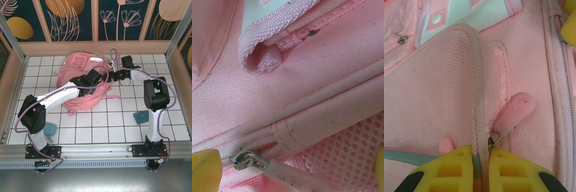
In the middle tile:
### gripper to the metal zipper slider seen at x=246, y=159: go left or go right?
left

